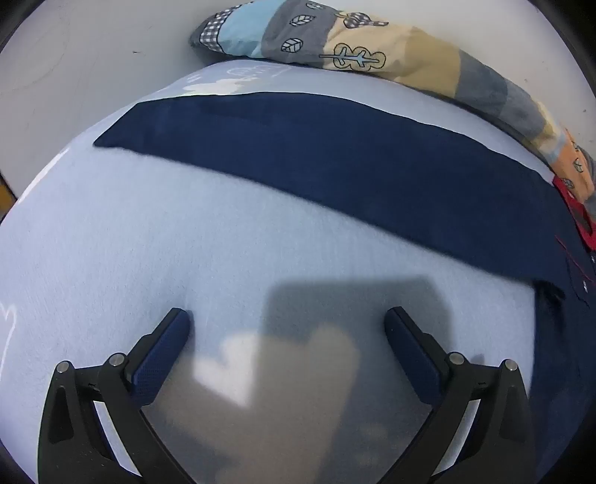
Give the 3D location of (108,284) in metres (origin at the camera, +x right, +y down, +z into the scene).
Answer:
(-0.104, 0.024, 0.103)

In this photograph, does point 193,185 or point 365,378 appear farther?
point 193,185

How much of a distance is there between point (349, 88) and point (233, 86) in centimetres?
17.8

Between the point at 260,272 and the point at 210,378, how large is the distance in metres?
0.055

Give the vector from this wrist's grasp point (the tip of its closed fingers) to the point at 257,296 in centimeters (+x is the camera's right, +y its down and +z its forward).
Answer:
(-1.3, -1.1, -2.8)

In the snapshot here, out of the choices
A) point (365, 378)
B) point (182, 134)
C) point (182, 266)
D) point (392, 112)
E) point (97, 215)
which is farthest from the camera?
point (392, 112)

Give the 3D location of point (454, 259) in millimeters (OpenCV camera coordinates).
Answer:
(98, 9, 108)

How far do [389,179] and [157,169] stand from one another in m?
0.178

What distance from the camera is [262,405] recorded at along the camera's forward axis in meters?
0.074

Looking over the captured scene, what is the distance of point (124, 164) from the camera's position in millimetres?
170

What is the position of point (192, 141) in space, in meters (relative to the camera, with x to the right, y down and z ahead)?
(-0.084, -0.091, 0.177)

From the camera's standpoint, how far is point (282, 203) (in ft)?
0.443

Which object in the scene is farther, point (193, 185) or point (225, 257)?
point (193, 185)

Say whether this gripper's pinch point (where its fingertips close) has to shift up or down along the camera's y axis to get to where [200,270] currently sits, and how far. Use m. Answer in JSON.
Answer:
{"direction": "up", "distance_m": 0.021}

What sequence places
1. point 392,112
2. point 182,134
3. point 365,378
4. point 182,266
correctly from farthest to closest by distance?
1. point 392,112
2. point 182,134
3. point 182,266
4. point 365,378

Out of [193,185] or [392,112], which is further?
[392,112]

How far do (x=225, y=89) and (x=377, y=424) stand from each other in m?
0.397

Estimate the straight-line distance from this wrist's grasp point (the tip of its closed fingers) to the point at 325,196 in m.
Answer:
0.067

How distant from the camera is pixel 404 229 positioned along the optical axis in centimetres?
11.8

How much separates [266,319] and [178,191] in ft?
0.351

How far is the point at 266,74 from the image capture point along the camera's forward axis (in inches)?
12.82

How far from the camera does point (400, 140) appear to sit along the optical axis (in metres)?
0.175

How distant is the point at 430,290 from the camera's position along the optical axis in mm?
99

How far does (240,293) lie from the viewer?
0.103 meters

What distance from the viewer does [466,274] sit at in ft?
0.336

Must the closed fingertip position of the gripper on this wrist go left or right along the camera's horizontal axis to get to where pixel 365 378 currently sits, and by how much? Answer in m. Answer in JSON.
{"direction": "right", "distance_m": 0.033}

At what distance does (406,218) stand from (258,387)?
11.8 cm
